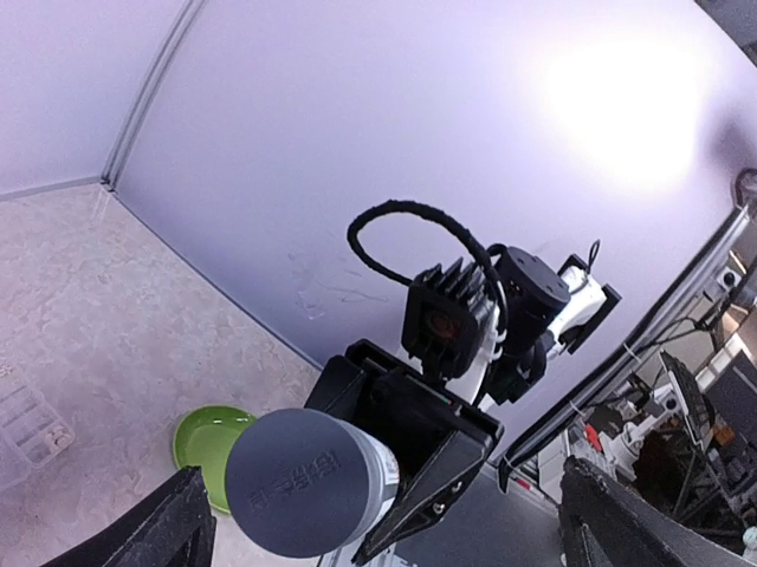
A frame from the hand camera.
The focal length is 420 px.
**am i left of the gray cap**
No.

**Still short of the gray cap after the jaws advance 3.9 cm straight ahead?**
No.

